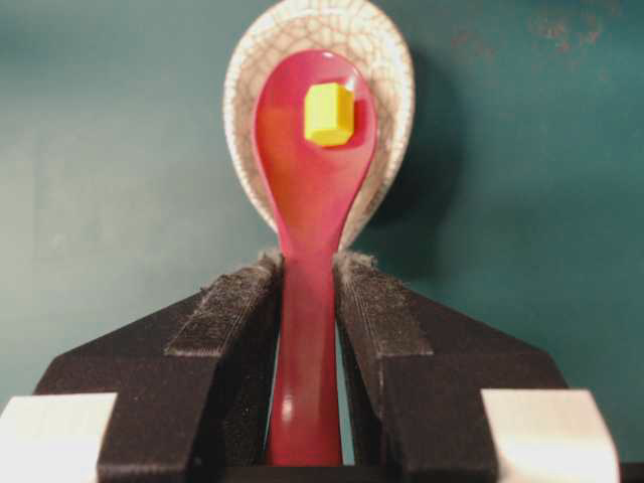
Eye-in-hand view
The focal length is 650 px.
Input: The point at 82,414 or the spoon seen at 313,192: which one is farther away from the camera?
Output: Given the point at 82,414 and the spoon seen at 313,192, the farther one from the lens is the spoon seen at 313,192.
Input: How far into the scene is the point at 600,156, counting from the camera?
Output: The point at 600,156 is at a depth of 0.21 m.
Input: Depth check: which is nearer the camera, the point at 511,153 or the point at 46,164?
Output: In the depth comparison of the point at 511,153 and the point at 46,164, the closer one is the point at 511,153.
